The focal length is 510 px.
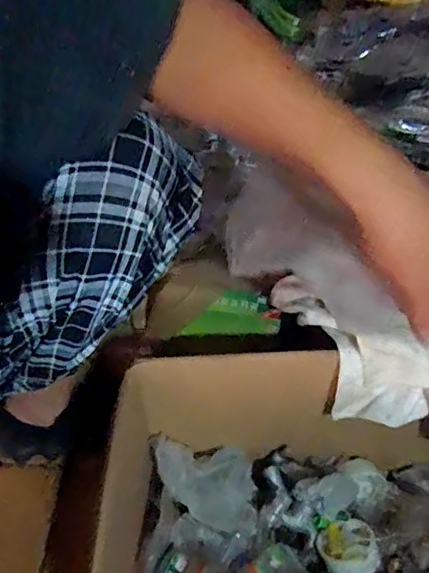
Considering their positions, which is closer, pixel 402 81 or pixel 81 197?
pixel 81 197

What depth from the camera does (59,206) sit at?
365mm

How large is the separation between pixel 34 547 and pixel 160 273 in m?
0.410

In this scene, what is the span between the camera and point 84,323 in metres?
0.413

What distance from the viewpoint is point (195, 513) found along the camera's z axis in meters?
0.503

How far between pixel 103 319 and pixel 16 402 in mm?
240

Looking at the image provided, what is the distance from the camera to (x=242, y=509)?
499 millimetres

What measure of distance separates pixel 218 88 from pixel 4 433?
53.2cm

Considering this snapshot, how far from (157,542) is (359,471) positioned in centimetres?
24.1

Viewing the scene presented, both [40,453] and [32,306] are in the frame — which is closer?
[32,306]

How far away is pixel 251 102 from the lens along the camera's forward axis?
0.333 meters

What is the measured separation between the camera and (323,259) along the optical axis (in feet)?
1.166

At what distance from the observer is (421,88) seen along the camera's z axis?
622mm

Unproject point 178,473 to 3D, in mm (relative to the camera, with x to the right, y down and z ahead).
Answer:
(-37, 187, 484)

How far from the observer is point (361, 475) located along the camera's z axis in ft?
1.842

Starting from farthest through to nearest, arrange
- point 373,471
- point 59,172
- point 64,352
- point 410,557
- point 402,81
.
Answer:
point 402,81 > point 373,471 > point 410,557 > point 64,352 > point 59,172

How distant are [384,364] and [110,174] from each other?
0.284 meters

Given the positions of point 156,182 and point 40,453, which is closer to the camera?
point 156,182

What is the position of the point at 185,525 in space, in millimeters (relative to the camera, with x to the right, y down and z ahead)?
(-31, 248, 497)

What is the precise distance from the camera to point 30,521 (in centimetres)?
61.5

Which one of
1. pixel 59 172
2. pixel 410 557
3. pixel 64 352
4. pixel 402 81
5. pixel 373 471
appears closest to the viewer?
pixel 59 172

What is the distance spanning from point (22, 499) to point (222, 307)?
0.367 m

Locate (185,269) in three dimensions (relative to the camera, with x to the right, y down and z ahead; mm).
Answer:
(-34, -15, 559)
